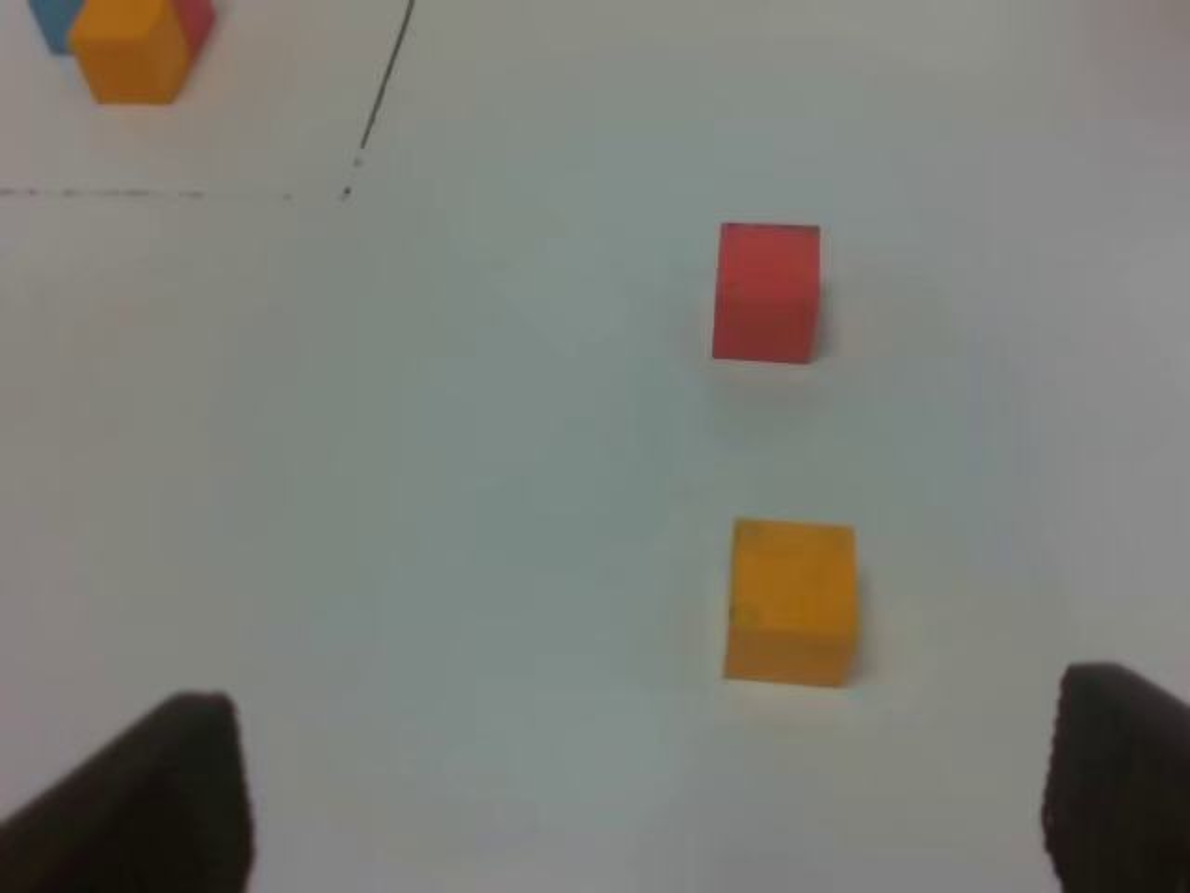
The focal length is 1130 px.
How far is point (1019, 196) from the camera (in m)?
0.534
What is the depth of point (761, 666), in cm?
37.0
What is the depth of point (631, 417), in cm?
44.8
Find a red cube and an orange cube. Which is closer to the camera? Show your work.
Red cube: at (766, 289), depth: about 43.9 cm
Orange cube: at (794, 599), depth: about 35.7 cm
Comparison: 35.7 < 43.9
Answer: orange cube
